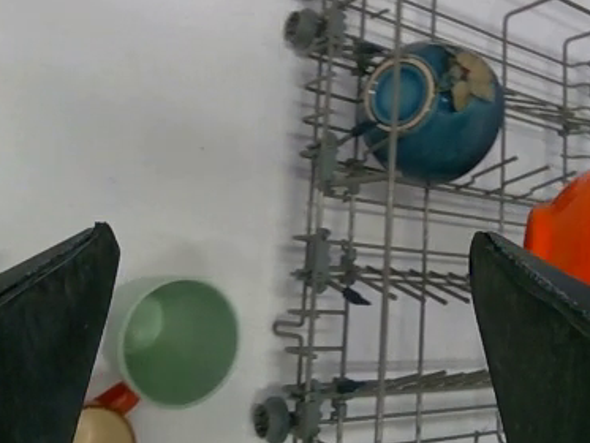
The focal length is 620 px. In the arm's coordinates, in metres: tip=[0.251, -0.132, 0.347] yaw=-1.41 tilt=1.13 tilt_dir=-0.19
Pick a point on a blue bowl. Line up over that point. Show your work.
Blue bowl: at (450, 117)
Where the gripper would land: (19, 245)
Error right in the picture ≈ 0.266 m
Error up in the picture ≈ 0.101 m
Picture right, in the arm's axes = (cos(yaw), sin(yaw)) = (cos(-1.41), sin(-1.41)) = (0.160, -0.987)
Picture up, in the arm's axes = (-sin(yaw), cos(yaw)) = (0.987, 0.160)
Move = error right * picture right + error up * picture up = 0.266 * (0.160, -0.987) + 0.101 * (0.987, 0.160) = (0.142, -0.246) m
New position = tip + move = (0.251, -0.132) + (0.142, -0.246) = (0.393, -0.378) m
Distance to move = sqrt(0.142^2 + (-0.246)^2) = 0.284 m
Lined up before the move (within 0.02 m)? 0.284 >= 0.02, so no
